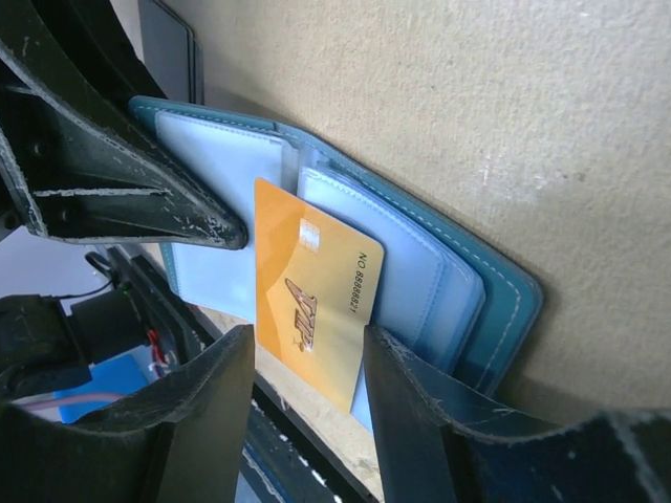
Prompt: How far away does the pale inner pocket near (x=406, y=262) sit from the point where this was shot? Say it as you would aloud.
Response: thirteen centimetres

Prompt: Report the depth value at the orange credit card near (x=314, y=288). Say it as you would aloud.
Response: sixteen centimetres

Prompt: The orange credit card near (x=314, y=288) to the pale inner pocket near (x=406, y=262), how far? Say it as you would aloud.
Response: four centimetres

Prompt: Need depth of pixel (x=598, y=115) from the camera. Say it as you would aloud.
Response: eight centimetres

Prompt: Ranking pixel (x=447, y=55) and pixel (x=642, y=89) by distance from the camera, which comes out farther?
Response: pixel (x=447, y=55)

